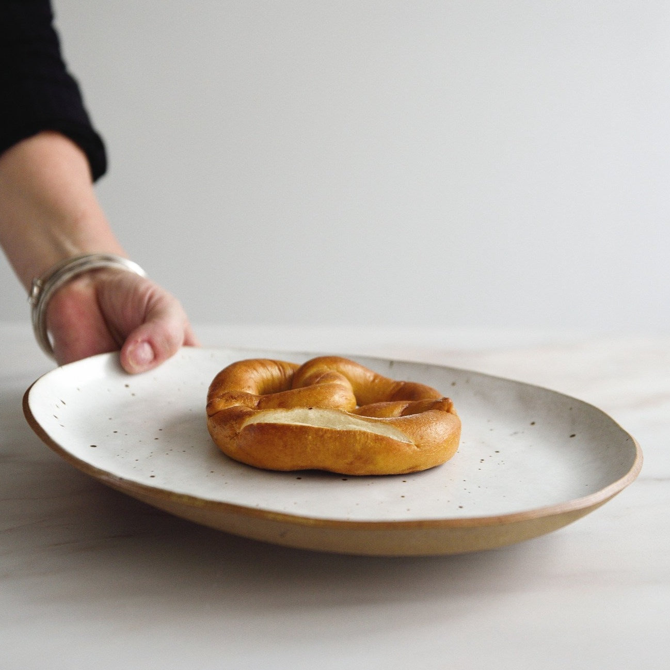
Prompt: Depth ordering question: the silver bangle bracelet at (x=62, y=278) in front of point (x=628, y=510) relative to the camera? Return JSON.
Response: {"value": false}

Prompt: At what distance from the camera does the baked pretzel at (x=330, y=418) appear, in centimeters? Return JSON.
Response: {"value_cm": 48.0}

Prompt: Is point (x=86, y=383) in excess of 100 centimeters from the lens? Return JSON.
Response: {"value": false}

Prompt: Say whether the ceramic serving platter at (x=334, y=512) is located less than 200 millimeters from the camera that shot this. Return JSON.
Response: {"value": false}

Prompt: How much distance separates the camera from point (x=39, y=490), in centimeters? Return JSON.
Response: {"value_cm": 49.4}

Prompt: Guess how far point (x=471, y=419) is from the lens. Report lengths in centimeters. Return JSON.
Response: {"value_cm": 54.9}

